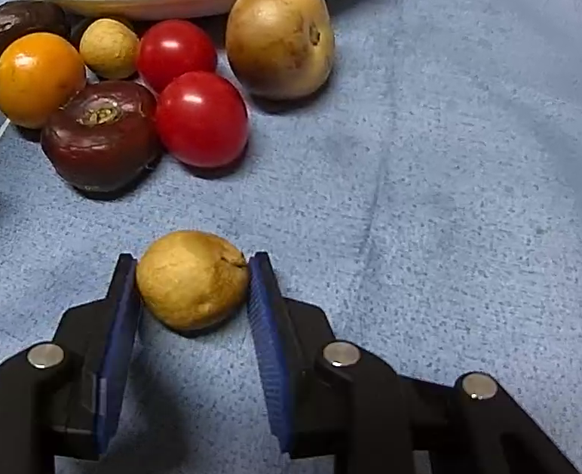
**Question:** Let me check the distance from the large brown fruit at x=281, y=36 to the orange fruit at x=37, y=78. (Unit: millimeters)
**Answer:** 87 mm

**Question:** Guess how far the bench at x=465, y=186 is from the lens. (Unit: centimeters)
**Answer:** 14.7 cm

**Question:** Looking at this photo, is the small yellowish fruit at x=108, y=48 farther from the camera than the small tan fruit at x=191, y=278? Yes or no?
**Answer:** yes

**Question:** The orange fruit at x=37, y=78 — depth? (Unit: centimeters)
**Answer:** 13.8 cm

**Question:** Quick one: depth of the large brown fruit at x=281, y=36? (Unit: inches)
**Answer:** 5.4 in

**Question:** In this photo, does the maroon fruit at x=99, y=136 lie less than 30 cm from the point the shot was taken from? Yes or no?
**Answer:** yes

